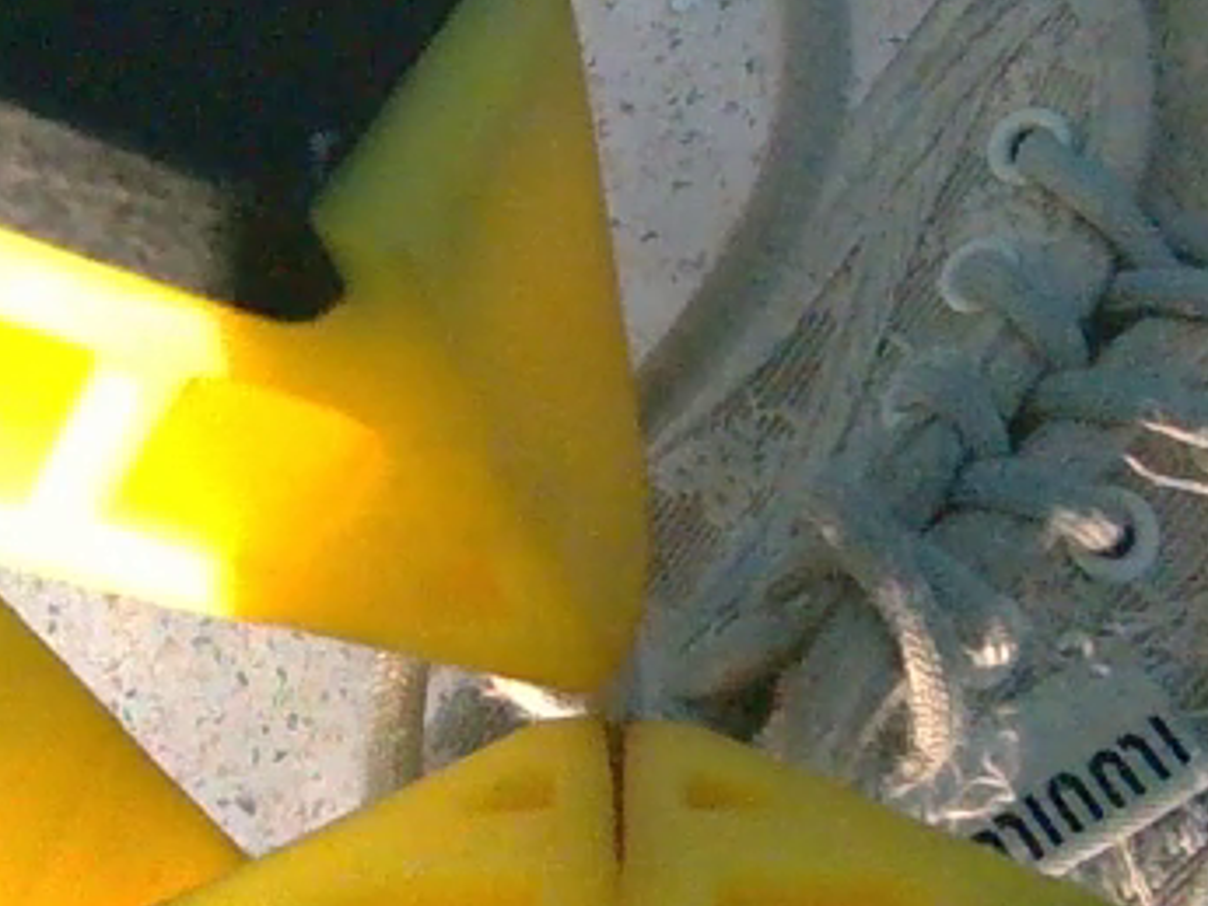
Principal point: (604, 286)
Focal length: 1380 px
### Write the position of the small label relative to the camera as x, y, z, in centimetres, using the axes x right, y down, z forward.
(4.4, 4.1, 12.0)

### If the camera's axes are x right, y down, z forward, what are the coordinates of the sneaker relative to the camera, in centimetres?
(5.4, 1.9, 12.3)

